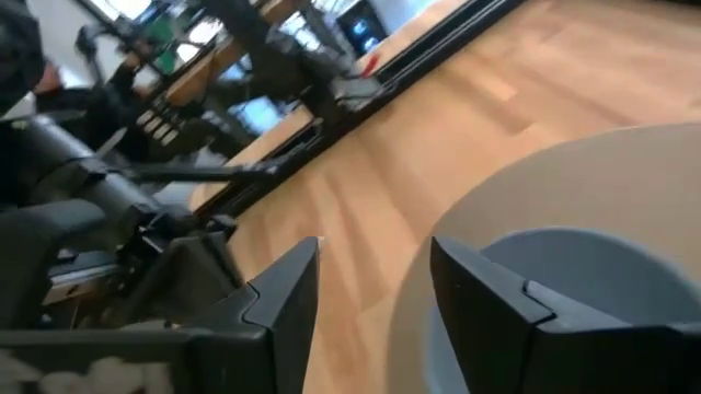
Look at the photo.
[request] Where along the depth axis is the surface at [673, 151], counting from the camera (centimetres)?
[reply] Approximately 28.3 cm.
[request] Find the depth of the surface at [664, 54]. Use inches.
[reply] Roughly 13.3 in from the viewpoint.
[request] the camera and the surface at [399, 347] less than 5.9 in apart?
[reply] no
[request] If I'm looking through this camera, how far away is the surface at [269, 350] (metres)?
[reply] About 0.057 m.
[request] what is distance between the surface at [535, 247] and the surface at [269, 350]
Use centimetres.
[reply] About 22.4 cm apart.
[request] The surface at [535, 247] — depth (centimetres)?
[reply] The camera is 23.5 cm from the surface at [535, 247].
